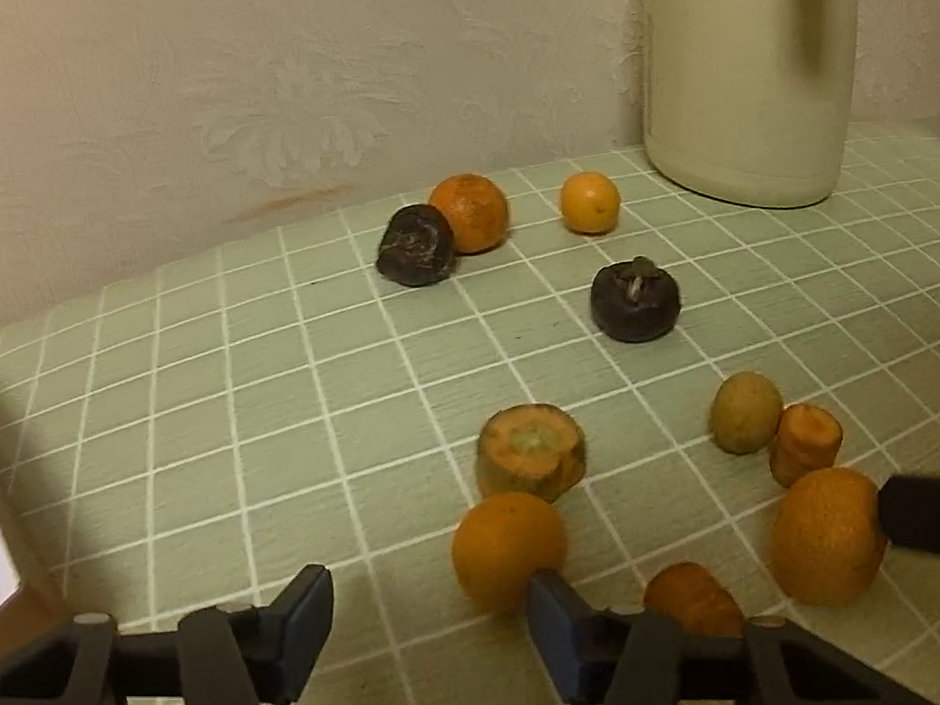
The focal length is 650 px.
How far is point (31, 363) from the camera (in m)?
0.316
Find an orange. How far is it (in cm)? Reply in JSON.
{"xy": [509, 547], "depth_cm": 16.9}
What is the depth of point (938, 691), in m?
0.137
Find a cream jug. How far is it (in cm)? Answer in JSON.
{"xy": [748, 53], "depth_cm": 27.3}
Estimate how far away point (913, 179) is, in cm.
36.2
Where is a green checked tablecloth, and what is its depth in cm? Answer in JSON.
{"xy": [241, 394], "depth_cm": 27.1}
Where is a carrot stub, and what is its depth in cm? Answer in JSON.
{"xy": [531, 451], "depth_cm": 19.8}
